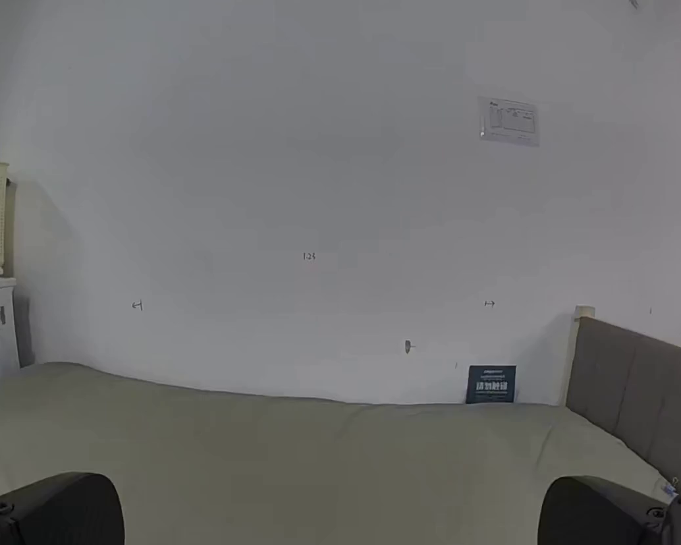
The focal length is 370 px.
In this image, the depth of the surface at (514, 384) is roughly 1196 mm.
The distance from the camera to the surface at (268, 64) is 1191 mm.
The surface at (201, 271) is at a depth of 1233 mm.
